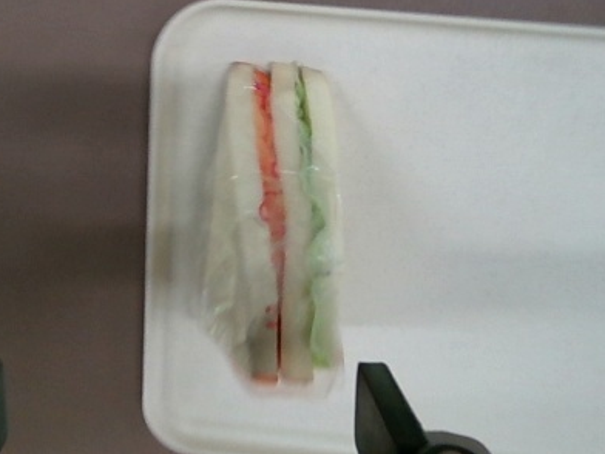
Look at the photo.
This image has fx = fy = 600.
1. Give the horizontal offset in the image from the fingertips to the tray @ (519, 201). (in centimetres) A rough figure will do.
16 centimeters to the right, approximately.
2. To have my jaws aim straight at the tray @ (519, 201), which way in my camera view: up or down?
Go up to aim at the tray @ (519, 201).
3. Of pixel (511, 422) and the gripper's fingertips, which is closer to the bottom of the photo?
Pixel (511, 422) is nearer the bottom of the photo than the gripper's fingertips.
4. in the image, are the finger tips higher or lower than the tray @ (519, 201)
In the image, the finger tips appear lower than the tray @ (519, 201).
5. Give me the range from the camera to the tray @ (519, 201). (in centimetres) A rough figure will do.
It's 31 centimeters away.
